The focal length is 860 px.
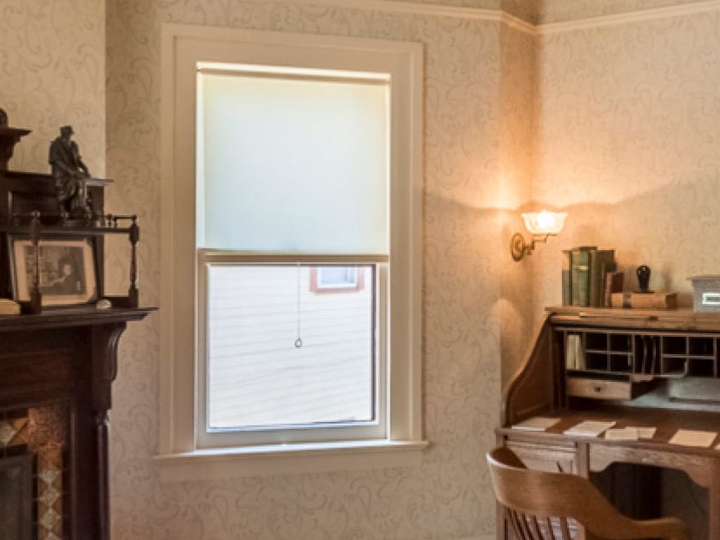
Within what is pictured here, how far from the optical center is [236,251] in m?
3.51

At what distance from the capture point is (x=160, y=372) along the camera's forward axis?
11.3 ft

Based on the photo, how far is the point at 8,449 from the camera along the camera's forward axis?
2892 millimetres

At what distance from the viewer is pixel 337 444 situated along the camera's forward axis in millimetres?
3558

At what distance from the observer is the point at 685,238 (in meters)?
3.45

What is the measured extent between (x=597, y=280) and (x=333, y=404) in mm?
1213

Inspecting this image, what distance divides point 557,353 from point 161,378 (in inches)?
61.1

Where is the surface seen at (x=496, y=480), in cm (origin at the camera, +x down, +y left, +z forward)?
(59, -39, 235)

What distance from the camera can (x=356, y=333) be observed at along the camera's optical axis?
11.9 ft

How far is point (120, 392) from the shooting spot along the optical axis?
11.1ft

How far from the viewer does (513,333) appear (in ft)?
12.3

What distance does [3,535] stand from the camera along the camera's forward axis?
9.64 feet

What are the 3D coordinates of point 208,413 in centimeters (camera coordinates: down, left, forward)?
(57, 57, 349)

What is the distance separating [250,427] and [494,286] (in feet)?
3.83

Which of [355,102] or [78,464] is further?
[355,102]

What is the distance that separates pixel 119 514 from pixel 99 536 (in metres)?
0.36

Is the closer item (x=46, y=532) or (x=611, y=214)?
(x=46, y=532)

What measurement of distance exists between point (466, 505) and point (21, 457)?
174 cm

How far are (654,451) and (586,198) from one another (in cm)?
133

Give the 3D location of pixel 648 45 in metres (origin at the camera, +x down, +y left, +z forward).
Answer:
(-0.95, -1.23, 3.56)
